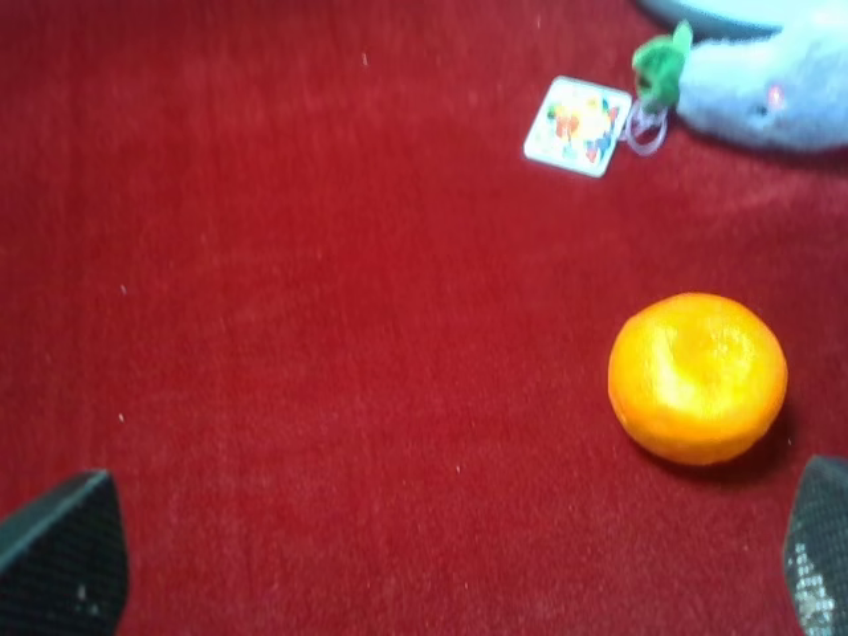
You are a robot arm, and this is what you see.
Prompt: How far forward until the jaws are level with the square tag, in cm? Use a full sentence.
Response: The square tag lies ahead of the gripper tips, along the gripper axis, by 37.4 cm.

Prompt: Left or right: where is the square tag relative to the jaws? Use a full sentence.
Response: Horizontally, the square tag is offset from the gripper to the right.

